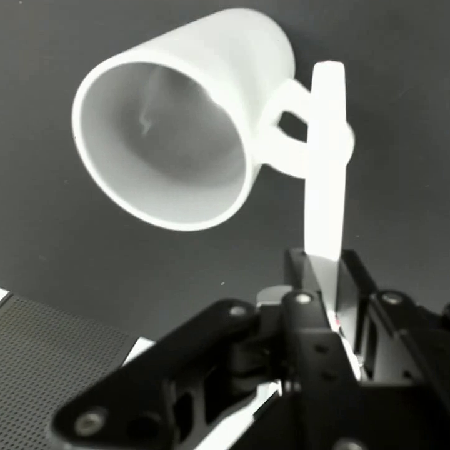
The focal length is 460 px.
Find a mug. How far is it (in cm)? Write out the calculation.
Position in the image: (181, 102)
Endpoints: (89, 172), (299, 82)
Apparent span = √((299 − 89)² + (172 − 82)²) = 228 px
True span ≈ 12.5 cm
Depth = focal length × true span ÷ apparent span = 460 × 12.5 ÷ 228 = 25.2 cm
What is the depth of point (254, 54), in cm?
22.6
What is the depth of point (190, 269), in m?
0.44
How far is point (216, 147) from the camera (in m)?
0.28
